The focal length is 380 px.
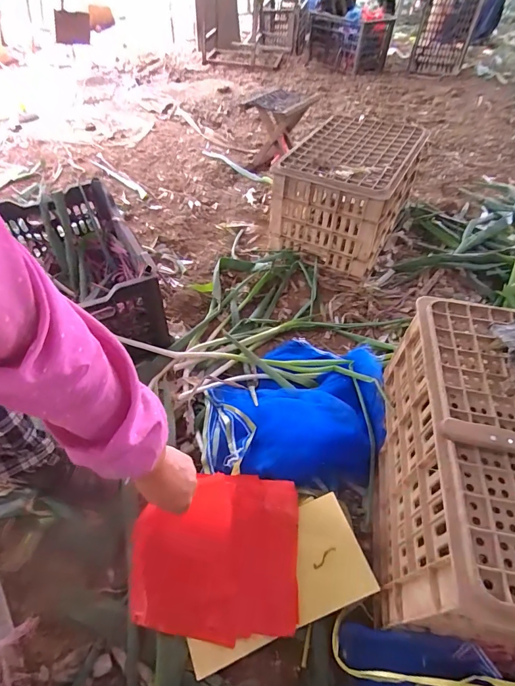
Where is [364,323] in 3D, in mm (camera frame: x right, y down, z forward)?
(293, -53, 1034)

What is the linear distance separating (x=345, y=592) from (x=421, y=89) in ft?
8.16

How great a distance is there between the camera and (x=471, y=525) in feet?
1.41

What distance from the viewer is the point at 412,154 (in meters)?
1.08

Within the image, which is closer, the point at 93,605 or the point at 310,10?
the point at 93,605

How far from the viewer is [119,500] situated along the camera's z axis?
0.72 meters

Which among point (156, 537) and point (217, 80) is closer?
point (156, 537)

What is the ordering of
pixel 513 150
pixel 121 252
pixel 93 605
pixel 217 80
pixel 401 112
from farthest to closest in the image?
pixel 217 80
pixel 401 112
pixel 513 150
pixel 121 252
pixel 93 605

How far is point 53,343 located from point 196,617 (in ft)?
1.77

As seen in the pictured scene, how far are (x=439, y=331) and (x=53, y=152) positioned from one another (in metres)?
1.89

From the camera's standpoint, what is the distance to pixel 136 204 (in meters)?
1.44

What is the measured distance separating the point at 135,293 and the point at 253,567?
57.3cm

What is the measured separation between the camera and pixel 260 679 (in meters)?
0.56

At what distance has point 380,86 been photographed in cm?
211.9

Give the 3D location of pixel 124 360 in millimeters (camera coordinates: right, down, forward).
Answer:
(-135, 18, 381)

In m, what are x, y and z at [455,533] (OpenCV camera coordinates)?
(0.228, 0.220, 0.433)

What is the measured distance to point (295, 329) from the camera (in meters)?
1.03

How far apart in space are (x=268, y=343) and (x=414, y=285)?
492 millimetres

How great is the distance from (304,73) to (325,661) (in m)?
2.66

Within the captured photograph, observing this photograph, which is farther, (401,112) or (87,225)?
(401,112)

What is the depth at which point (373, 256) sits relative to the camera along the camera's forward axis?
1122 millimetres

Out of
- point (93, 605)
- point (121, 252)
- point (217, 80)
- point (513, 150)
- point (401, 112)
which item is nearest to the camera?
point (93, 605)

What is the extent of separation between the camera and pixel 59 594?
2.054 ft
